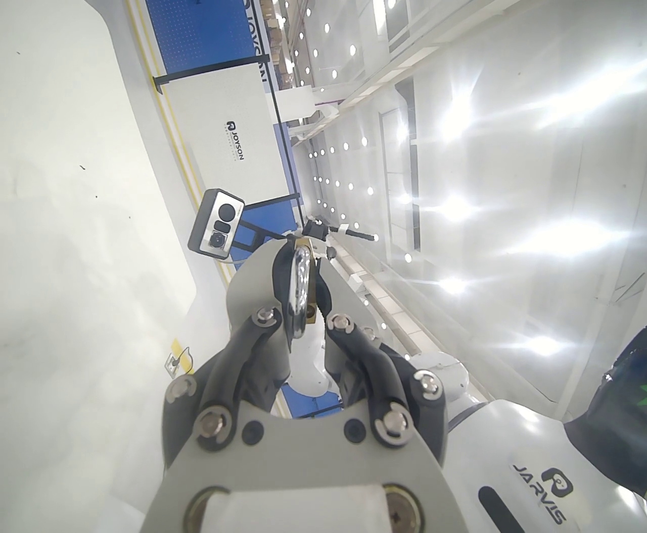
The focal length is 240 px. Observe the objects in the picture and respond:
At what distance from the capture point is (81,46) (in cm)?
32.1

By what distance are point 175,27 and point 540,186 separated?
15.466 ft

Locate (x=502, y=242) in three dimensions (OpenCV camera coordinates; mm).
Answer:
(3069, -398, 3817)

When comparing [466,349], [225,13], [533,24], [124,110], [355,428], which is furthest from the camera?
[466,349]

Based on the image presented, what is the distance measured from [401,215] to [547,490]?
19.604 ft

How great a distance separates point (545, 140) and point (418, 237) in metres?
2.839

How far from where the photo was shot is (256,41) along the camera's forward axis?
2272 mm

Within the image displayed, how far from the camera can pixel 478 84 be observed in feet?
11.112

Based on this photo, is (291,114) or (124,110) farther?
(291,114)

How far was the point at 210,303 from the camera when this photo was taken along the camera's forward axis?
8.099 ft

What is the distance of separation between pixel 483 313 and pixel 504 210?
1978 millimetres

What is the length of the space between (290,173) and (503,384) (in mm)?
5474

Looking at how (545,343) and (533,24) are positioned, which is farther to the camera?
(545,343)

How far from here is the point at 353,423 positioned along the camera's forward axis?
6.3 cm

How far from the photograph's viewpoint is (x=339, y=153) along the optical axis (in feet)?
23.736

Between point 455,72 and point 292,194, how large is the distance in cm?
341.1

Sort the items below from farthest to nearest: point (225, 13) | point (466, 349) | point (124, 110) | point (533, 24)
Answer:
1. point (466, 349)
2. point (533, 24)
3. point (225, 13)
4. point (124, 110)

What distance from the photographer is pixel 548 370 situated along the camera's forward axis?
3.669 m

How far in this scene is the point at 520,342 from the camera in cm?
400.0

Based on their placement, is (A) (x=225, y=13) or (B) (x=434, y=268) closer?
(A) (x=225, y=13)

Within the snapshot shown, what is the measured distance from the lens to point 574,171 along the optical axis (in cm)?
271.6

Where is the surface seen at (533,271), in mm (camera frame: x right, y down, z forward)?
(3349, 82, 3526)

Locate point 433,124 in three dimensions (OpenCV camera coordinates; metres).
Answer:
(2.172, -2.568, 4.260)
